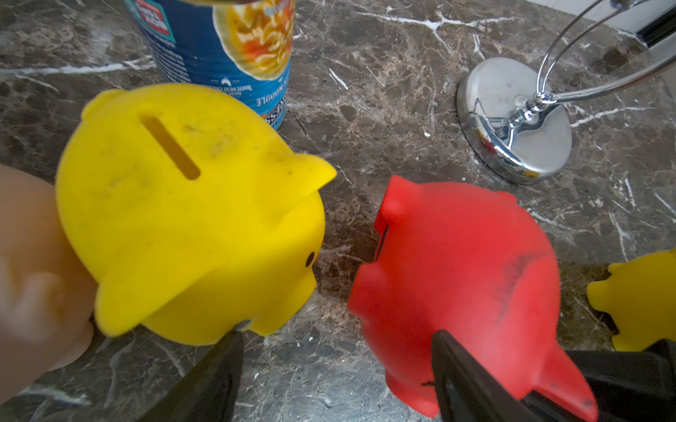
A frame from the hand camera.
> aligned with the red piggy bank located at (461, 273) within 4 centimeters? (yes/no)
no
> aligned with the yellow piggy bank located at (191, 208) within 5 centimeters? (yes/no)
no
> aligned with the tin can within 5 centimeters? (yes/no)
no
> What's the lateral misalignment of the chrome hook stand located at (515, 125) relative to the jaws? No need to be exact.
right 19 centimeters
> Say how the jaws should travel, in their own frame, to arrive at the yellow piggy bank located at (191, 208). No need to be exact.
left 5 centimeters; up 5 centimeters; forward 1 centimeter
